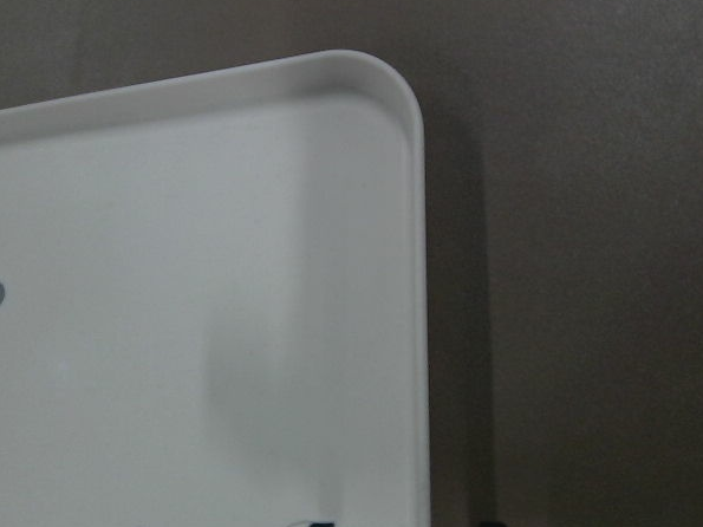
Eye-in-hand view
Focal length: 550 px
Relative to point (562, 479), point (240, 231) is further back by 1.9in.
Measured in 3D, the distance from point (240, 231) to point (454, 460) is 4.4in.
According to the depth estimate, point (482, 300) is 6.9in from the camera.
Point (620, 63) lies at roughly 6.8in from the camera.
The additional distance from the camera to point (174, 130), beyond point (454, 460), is 2.3in.
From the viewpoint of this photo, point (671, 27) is 6.7in away.
